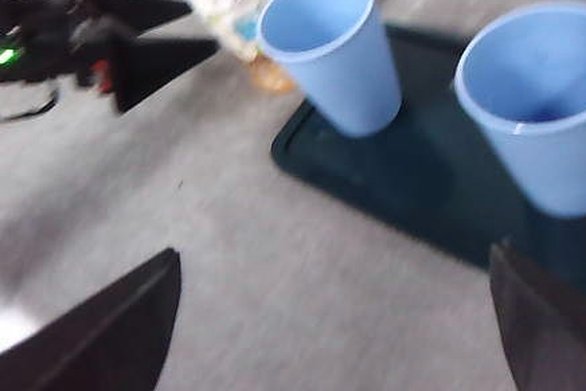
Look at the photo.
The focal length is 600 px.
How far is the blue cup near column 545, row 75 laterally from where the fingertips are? Probably 12.3 cm right.
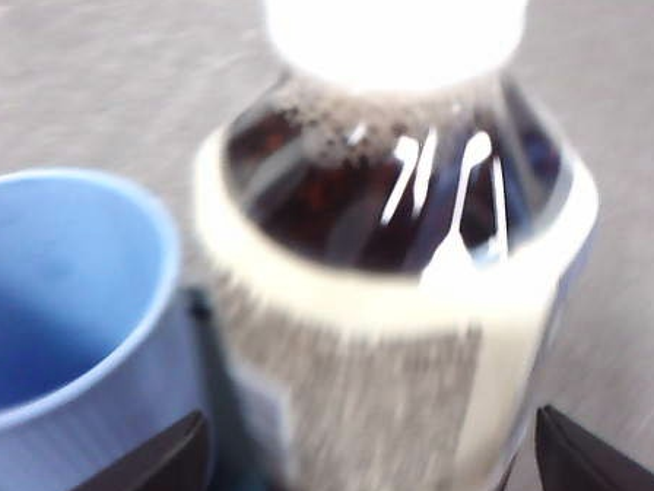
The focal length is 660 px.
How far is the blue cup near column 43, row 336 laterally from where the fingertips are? Probably 11.0 cm left.
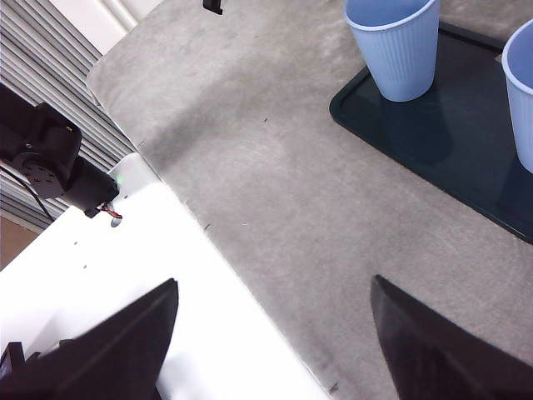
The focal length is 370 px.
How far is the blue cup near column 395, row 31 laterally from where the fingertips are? Probably 10.1 cm right.
